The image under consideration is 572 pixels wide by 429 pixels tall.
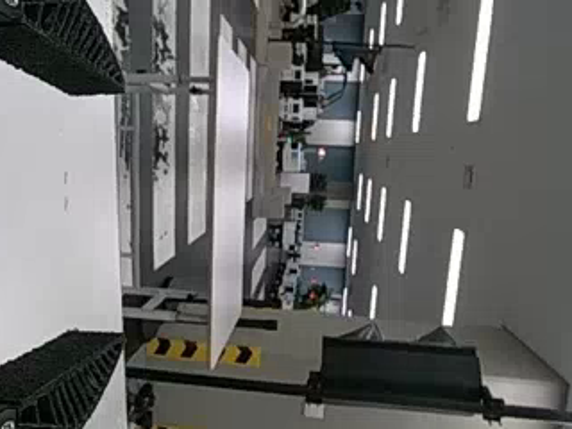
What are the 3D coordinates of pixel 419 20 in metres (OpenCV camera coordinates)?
(2.263, -3.312, 6.634)

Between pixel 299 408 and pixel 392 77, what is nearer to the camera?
pixel 299 408

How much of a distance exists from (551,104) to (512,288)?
1.45 metres

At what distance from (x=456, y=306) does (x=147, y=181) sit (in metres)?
3.54

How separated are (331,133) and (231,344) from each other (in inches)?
337.33

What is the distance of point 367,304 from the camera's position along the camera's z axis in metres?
9.47

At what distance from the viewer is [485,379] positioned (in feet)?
8.21

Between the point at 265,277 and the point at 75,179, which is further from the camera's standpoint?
the point at 265,277

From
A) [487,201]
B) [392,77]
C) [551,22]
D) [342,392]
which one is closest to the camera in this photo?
[342,392]

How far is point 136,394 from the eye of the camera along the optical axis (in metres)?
2.48

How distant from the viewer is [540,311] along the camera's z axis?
2789 millimetres

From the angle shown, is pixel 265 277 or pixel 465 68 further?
pixel 265 277

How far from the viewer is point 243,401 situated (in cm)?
262.5

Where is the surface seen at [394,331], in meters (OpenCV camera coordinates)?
(0.859, 0.935, 3.123)

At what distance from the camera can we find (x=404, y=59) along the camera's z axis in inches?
290.78

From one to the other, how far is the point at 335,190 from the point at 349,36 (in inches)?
162.62

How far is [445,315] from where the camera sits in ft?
14.77

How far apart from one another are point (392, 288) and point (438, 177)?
2.81 meters

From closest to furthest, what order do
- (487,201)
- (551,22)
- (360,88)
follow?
1. (551,22)
2. (487,201)
3. (360,88)

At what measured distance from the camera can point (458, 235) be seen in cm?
432.9

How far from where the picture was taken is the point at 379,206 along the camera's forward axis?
360.22 inches

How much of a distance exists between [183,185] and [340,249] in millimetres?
8052

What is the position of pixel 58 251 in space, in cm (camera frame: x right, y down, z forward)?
(-30.9, 5.0, 51.2)
